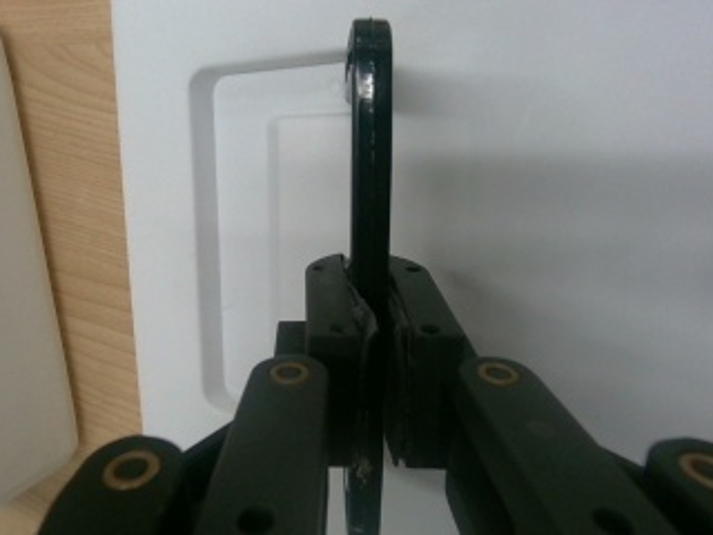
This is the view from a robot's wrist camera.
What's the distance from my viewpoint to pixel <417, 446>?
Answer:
Roughly 0.078 m.
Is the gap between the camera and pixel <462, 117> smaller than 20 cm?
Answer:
Yep.
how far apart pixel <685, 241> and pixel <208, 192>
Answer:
Roughly 0.129 m.
